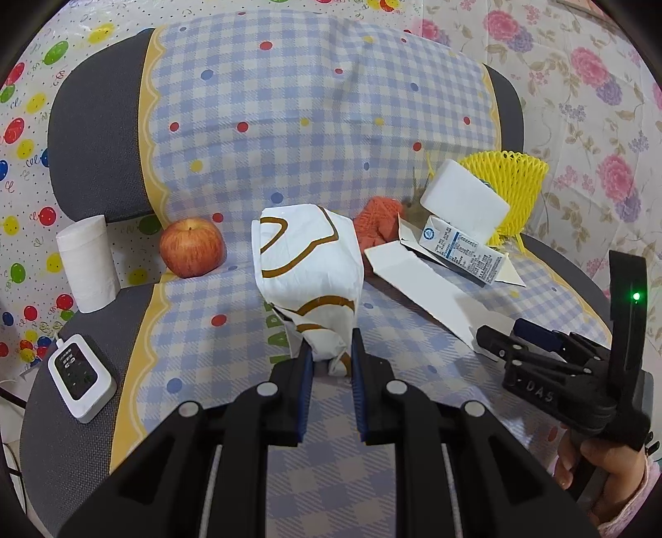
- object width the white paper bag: 5.4 cm
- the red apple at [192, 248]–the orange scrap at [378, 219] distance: 24.0 cm
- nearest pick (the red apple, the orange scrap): The red apple
